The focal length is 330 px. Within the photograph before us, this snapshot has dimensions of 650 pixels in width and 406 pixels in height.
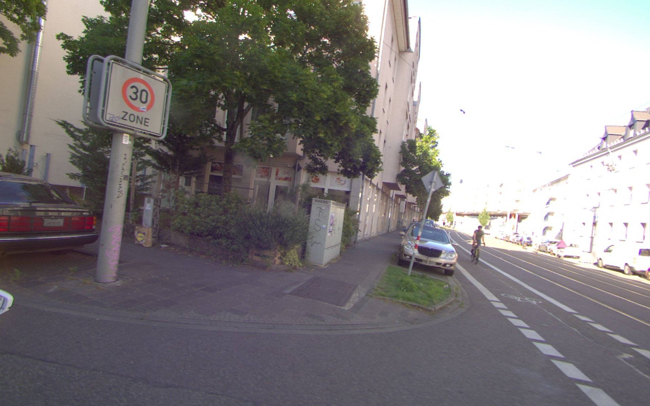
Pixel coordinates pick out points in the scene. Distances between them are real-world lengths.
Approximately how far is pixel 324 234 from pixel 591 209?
129 feet

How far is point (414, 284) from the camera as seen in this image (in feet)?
24.0

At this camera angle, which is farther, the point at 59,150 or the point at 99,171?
the point at 59,150

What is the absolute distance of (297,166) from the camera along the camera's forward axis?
16.6m

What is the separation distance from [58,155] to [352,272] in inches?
753

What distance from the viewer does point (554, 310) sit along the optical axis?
7721mm

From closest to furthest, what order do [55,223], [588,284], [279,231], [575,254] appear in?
[55,223] → [279,231] → [588,284] → [575,254]

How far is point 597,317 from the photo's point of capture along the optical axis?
7.45 meters

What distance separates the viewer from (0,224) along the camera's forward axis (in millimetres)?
4789

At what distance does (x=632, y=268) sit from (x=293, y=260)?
24725 millimetres

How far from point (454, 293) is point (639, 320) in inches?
167

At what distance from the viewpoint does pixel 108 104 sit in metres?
4.78

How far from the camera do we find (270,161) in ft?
27.3

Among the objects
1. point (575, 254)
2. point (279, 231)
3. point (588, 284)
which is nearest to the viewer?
point (279, 231)

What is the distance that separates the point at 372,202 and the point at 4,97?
1965 centimetres

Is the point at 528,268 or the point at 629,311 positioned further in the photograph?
the point at 528,268

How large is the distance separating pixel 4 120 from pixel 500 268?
80.5 feet

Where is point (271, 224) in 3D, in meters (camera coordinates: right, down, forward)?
(-1.17, 0.25, 7.10)

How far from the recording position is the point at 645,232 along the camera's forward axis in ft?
88.2

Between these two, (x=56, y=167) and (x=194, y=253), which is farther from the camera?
(x=56, y=167)

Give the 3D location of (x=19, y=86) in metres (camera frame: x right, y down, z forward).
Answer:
(-15.31, -6.02, 16.64)

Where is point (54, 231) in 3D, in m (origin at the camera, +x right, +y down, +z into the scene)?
(-4.42, 0.30, 5.42)

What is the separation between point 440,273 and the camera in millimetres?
11465
